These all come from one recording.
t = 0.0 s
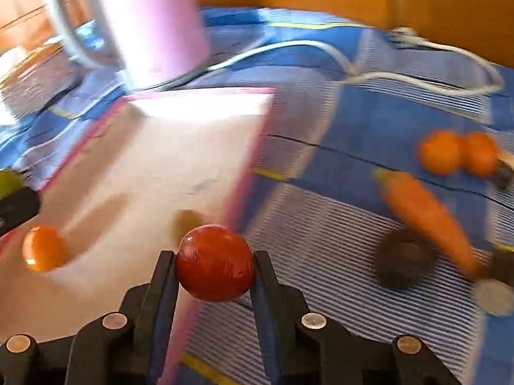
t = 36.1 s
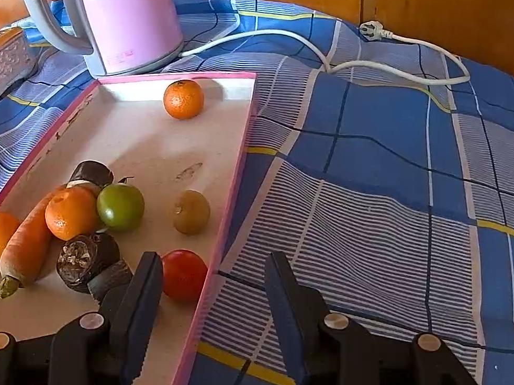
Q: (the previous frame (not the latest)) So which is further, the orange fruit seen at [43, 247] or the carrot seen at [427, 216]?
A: The orange fruit.
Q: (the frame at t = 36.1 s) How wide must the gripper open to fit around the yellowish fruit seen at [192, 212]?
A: 2.4 centimetres wide.
